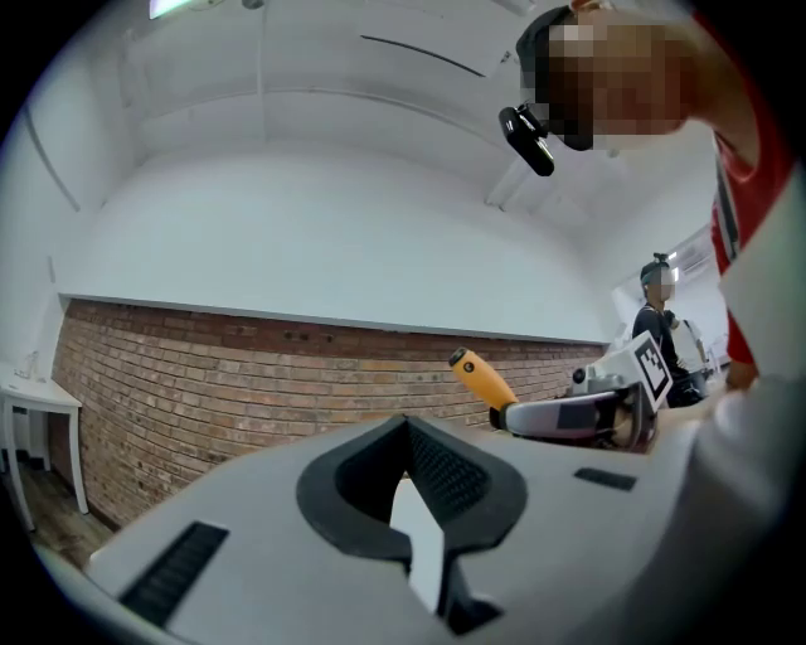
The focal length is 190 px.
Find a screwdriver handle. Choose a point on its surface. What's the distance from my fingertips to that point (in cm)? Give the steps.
Where the fingertips would meet: pixel (415, 410), depth ≈ 11.0 cm
Screwdriver handle: pixel (474, 371), depth ≈ 14.9 cm
Ahead = object depth - fingertip depth = 14.9 - 11.0 = 3.9 cm
Right of the fingertips ≈ 5.1 cm
Down from the fingertips ≈ -1.3 cm
Straight-line distance = sqrt(ahead^2 + right^2 + down^2) = sqrt(3.9^2 + 5.1^2 + (-1.3)^2) = 6.6 cm
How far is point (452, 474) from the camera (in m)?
0.063
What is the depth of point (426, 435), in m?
0.087
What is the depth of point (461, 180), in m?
1.675
